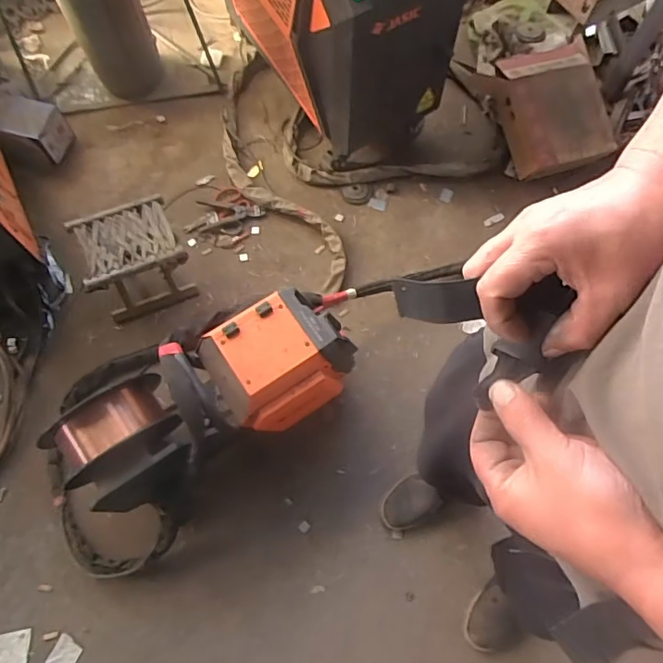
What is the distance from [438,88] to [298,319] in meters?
0.878

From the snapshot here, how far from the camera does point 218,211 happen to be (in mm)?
1502

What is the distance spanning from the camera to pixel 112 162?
157.1 cm

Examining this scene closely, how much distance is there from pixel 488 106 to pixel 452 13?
1.285 ft

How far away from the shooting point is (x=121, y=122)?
64.16 inches

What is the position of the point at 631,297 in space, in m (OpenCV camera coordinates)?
(0.174, -0.020, 0.301)

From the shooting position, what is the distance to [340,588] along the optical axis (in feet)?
3.925

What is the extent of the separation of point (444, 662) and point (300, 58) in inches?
58.08

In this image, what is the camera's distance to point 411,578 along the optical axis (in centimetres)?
120.9

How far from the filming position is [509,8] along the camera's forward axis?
1.681m

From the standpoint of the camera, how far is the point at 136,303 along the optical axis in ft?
4.638

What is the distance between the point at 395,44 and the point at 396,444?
96.5 cm

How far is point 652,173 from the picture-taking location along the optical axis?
0.296 m

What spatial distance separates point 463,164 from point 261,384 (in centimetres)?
94.6

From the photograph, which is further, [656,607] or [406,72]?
[406,72]

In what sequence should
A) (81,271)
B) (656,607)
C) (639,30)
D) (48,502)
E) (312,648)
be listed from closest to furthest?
1. (656,607)
2. (312,648)
3. (48,502)
4. (81,271)
5. (639,30)

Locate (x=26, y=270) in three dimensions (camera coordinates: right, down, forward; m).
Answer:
(-0.750, -0.149, 1.278)

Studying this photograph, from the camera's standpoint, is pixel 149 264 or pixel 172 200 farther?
pixel 172 200

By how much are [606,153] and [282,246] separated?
98.4 centimetres

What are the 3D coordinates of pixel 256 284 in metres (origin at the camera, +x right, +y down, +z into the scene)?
(-0.210, -0.130, 1.450)

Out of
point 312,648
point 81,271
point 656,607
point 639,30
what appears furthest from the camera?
point 639,30

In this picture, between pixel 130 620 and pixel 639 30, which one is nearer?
pixel 130 620

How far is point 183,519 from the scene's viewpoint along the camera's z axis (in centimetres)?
115.8
